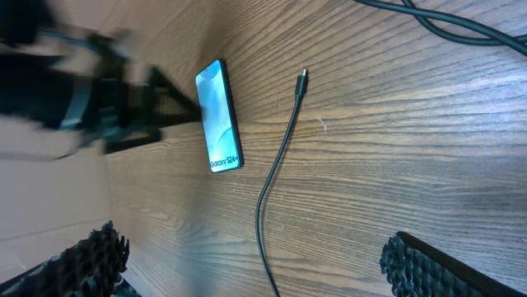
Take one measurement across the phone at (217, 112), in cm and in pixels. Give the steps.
Actual span ≈ 15.2 cm
Opposite edges: (209, 65), (227, 169)
Span in pixels = sqrt((227 - 209)^2 + (169 - 65)^2) = 106 px
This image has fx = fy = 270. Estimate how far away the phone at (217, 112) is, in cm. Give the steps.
Distance from the camera = focal length * actual span / span in pixels = 270 * 15.2 / 106 = 38.7 cm
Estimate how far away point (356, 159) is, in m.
0.246
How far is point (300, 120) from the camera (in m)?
0.289
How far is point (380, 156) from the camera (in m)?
0.230
